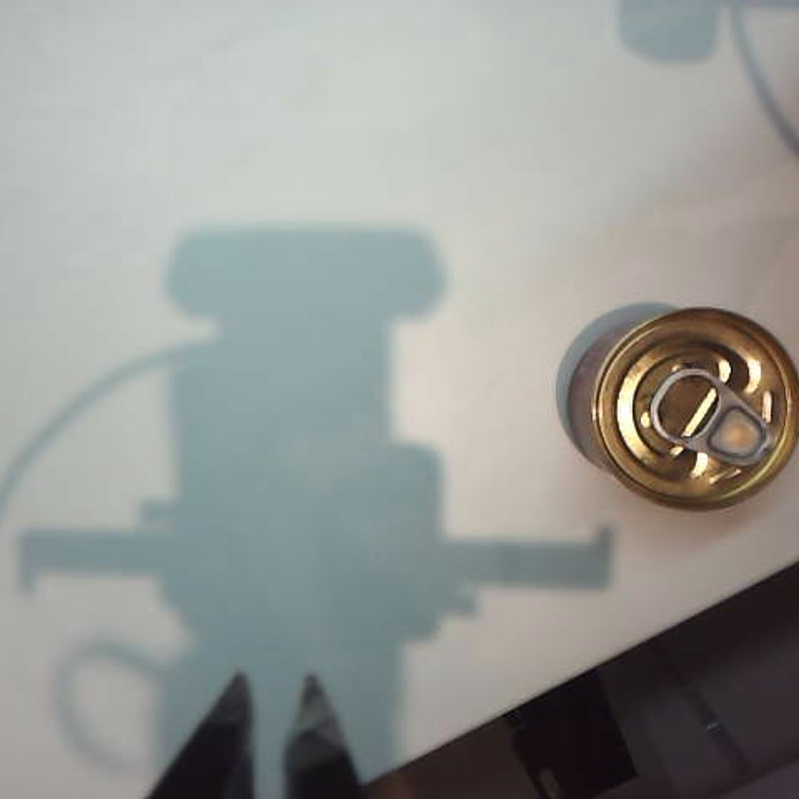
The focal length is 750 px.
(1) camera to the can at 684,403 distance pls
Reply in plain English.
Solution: The can at 684,403 appears at a camera distance of 20.6 cm.
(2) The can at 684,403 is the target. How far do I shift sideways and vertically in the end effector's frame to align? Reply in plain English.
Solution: In the gripper frame, pointing the fingers straight at the can at 684,403 calls for a shift of 10.0 cm to the right and 2.1 cm down.
